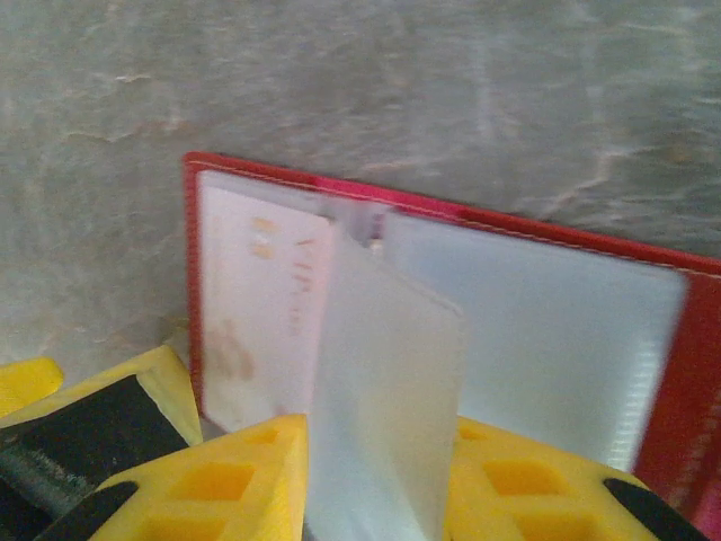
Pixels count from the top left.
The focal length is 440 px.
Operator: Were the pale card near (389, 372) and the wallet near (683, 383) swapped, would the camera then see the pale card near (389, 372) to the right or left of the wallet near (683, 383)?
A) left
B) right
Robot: B) right
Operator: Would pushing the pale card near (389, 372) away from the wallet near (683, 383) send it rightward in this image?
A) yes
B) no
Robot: B) no
